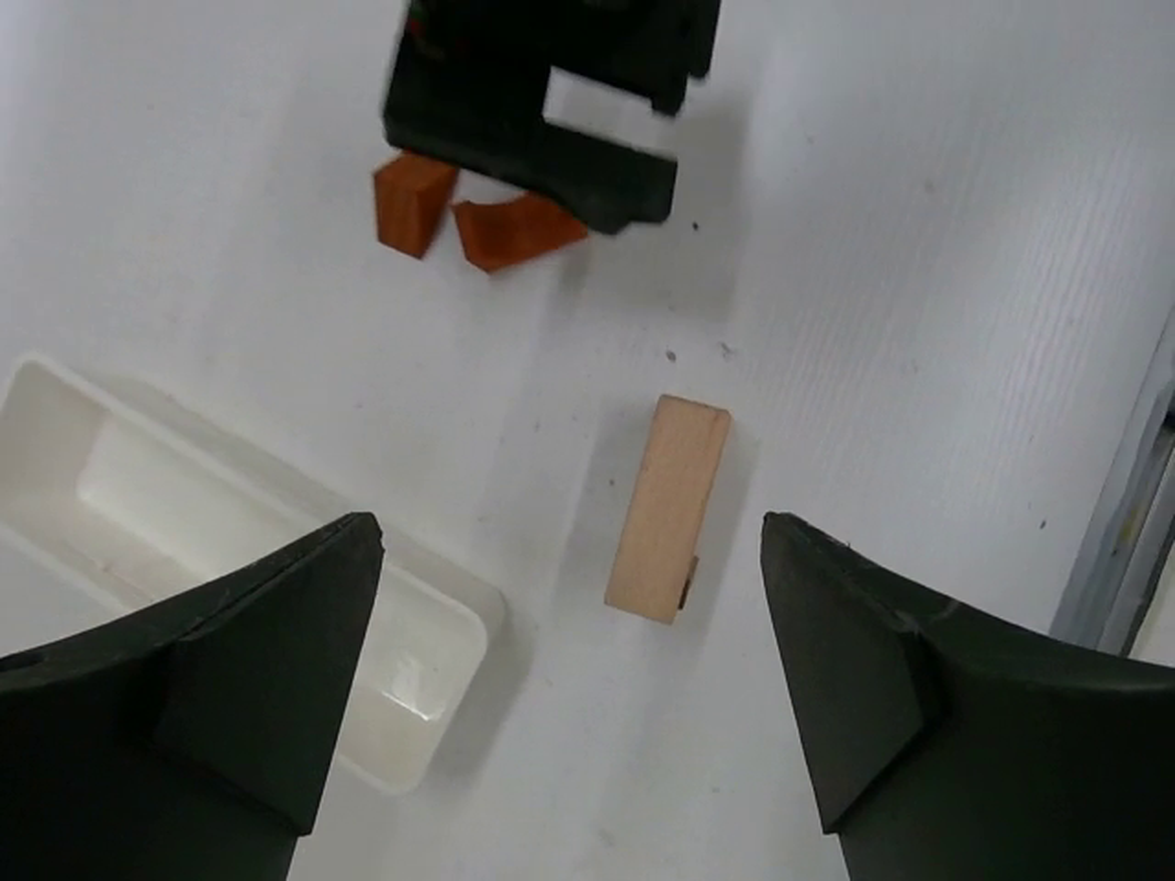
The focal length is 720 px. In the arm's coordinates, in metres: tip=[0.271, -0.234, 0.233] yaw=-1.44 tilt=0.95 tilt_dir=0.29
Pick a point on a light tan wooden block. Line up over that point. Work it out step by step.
Light tan wooden block: pixel (654, 564)
Going straight down, the gripper lands at: (658, 505)
Error right in the image ≈ -0.002 m
Error up in the image ≈ -0.023 m
Image right, in the arm's axes = (cos(yaw), sin(yaw)) = (cos(-1.44), sin(-1.44)) = (0.130, -0.991)
Image up, in the arm's axes = (-sin(yaw), cos(yaw)) = (0.991, 0.130)
Move = error right × image right + error up × image up = -0.002 × (0.130, -0.991) + (-0.023) × (0.991, 0.130) = (-0.023, -0.001) m
New position = tip + move = (0.271, -0.234) + (-0.023, -0.001) = (0.248, -0.235) m
Distance to move = √((-0.023)² + (-0.001)²) = 0.023 m
Lined up already (within 0.02 m)? 0.023 ≥ 0.02, so no
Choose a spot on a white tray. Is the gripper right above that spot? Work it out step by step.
White tray: pixel (129, 494)
Going straight down, the gripper lands at: (658, 505)
Error right in the image ≈ -0.326 m
Error up in the image ≈ 0.005 m
Image right, in the arm's axes = (cos(yaw), sin(yaw)) = (cos(-1.44), sin(-1.44)) = (0.130, -0.991)
Image up, in the arm's axes = (-sin(yaw), cos(yaw)) = (0.991, 0.130)
Move = error right × image right + error up × image up = -0.326 × (0.130, -0.991) + 0.005 × (0.991, 0.130) = (-0.037, 0.324) m
New position = tip + move = (0.271, -0.234) + (-0.037, 0.324) = (0.234, 0.090) m
Distance to move = √((-0.037)² + 0.324²) = 0.326 m
Lined up (within 0.02 m)? 0.326 ≥ 0.02, so no
